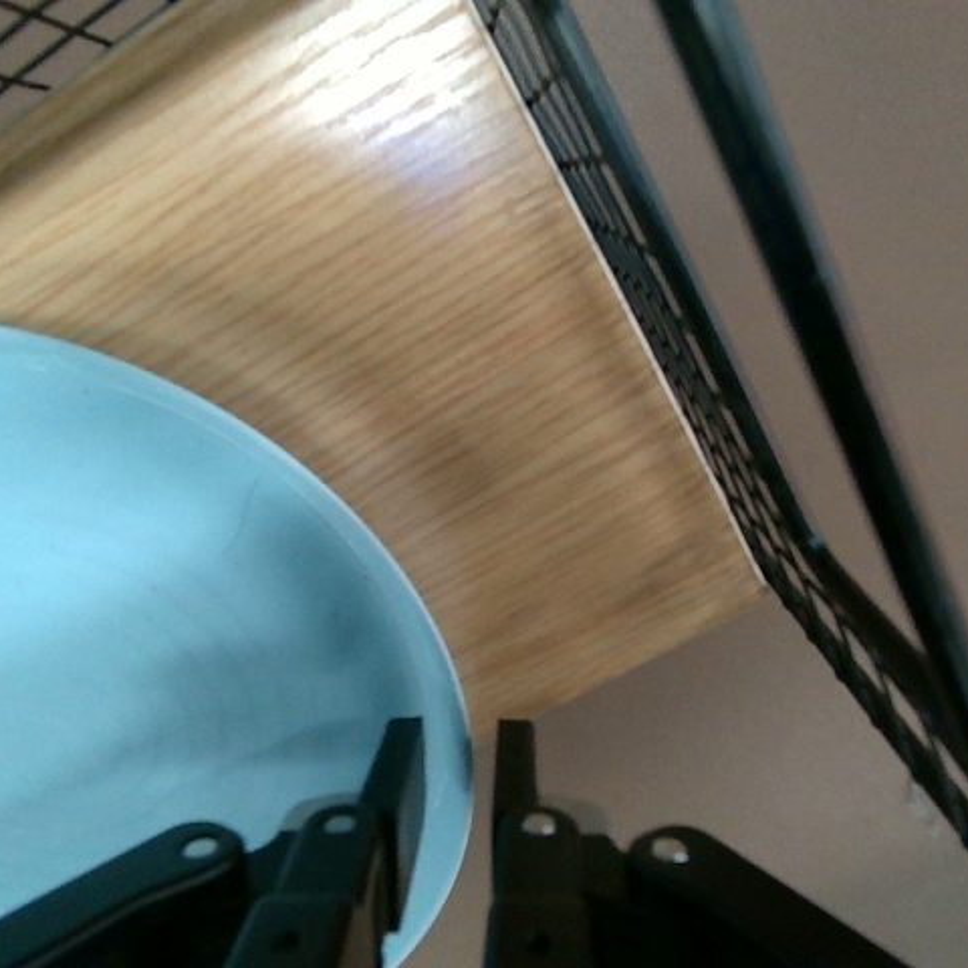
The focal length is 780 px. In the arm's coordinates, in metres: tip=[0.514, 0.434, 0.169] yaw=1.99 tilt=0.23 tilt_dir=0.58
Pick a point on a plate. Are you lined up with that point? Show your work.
Plate: pixel (109, 603)
Where the gripper would land: (466, 768)
Gap right in the image ≈ -0.071 m
Gap up in the image ≈ 0.037 m
Image right, in the arm's axes = (cos(yaw), sin(yaw)) = (cos(1.99), sin(1.99)) = (-0.407, 0.913)
Image up, in the arm's axes = (-sin(yaw), cos(yaw)) = (-0.913, -0.407)
Move = gap right × image right + gap up × image up = -0.071 × (-0.407, 0.913) + 0.037 × (-0.913, -0.407) = (-0.005, -0.080) m
Target = tip + move = (0.514, 0.434) + (-0.005, -0.080) = (0.509, 0.354) m
Length of the move = √((-0.005)² + (-0.080)²) = 0.080 m
Lined up (within 0.02 m)? 0.080 ≥ 0.02, so no
